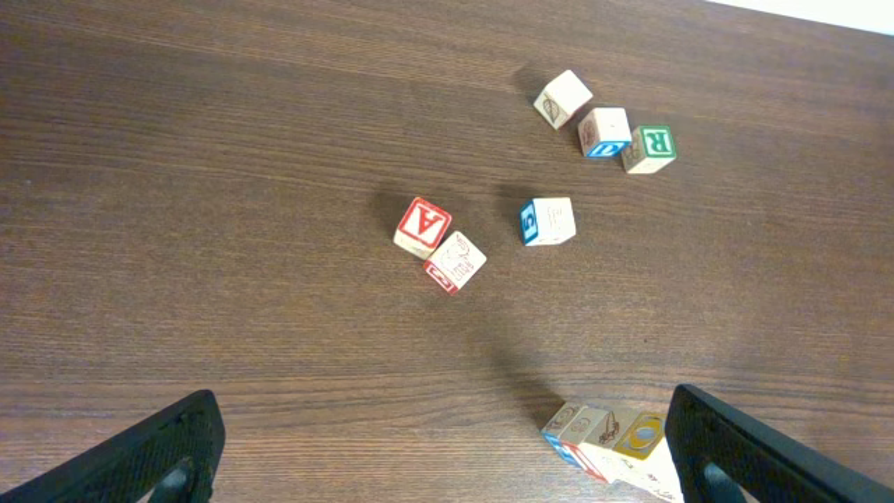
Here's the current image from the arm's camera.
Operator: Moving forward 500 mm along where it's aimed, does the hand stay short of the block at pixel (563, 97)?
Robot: No.
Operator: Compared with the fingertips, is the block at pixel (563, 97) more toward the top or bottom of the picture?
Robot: Top.
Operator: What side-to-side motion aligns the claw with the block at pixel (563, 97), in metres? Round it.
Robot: Right by 0.10 m.
